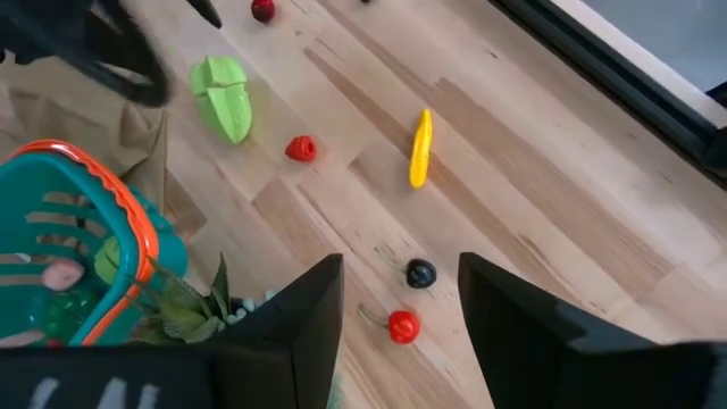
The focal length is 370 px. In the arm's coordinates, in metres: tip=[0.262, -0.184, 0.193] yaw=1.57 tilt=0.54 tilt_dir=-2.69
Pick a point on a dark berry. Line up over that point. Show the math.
Dark berry: pixel (420, 268)
Going straight down, the gripper lands at: (446, 257)
Error right in the image: about -0.018 m
Error up in the image: about -0.009 m
Image right, in the arm's axes = (cos(yaw), sin(yaw)) = (cos(1.57), sin(1.57)) = (0.001, 1.000)
Image up, in the arm's axes = (-sin(yaw), cos(yaw)) = (-1.000, 0.001)
Move = error right * image right + error up * image up = -0.018 * (0.001, 1.000) + (-0.009) * (-1.000, 0.001) = (0.009, -0.018) m
Goal = tip + move = (0.262, -0.184) + (0.009, -0.018) = (0.271, -0.202) m
Distance to move = sqrt(0.009^2 + (-0.018)^2) = 0.02012 m
Lined up already (within 0.02 m)? 0.02012 >= 0.02, so no
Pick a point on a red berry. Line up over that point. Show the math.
Red berry: pixel (404, 327)
Going straight down, the gripper lands at: (446, 257)
Error right in the image: about -0.032 m
Error up in the image: about -0.056 m
Image right, in the arm's axes = (cos(yaw), sin(yaw)) = (cos(1.57), sin(1.57)) = (0.001, 1.000)
Image up, in the arm's axes = (-sin(yaw), cos(yaw)) = (-1.000, 0.001)
Move = error right * image right + error up * image up = -0.032 * (0.001, 1.000) + (-0.056) * (-1.000, 0.001) = (0.056, -0.032) m
Goal = tip + move = (0.262, -0.184) + (0.056, -0.032) = (0.318, -0.216) m
Distance to move = sqrt(0.056^2 + (-0.032)^2) = 0.064 m
Lined up already (within 0.02 m)? 0.064 >= 0.02, so no
